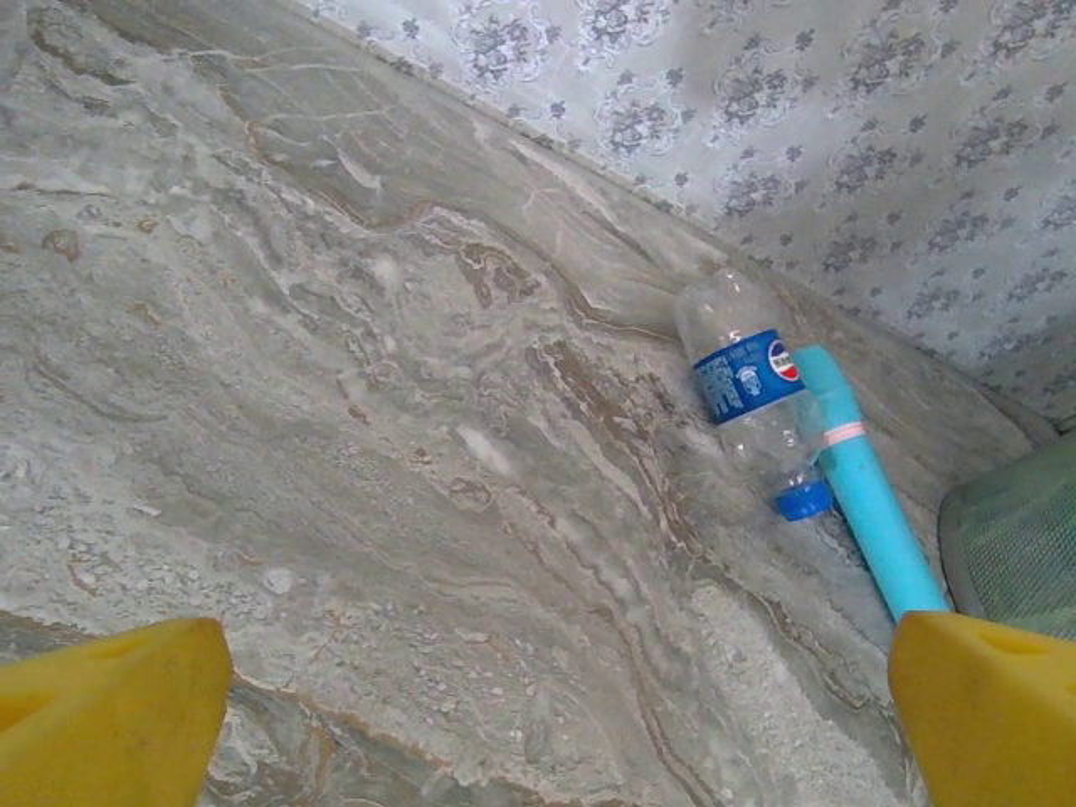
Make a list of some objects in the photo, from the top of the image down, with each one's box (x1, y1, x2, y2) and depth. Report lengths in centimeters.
- white floral curtain: [304, 0, 1076, 419]; 50.9 cm
- clear plastic bottle: [676, 267, 832, 521]; 38.6 cm
- turquoise tube: [794, 346, 950, 622]; 41.3 cm
- green mesh basket: [938, 432, 1076, 641]; 44.2 cm

